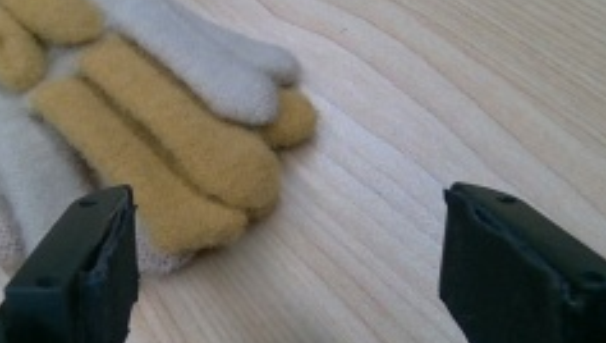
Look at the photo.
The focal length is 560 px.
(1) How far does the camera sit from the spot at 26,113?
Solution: 14.0 centimetres
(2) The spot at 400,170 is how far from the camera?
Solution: 16.6 centimetres
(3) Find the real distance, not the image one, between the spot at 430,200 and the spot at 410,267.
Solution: 2.1 centimetres
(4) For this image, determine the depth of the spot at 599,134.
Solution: 17.0 centimetres
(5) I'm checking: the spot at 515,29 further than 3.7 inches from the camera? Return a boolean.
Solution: true
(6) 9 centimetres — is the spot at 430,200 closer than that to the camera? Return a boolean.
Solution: false
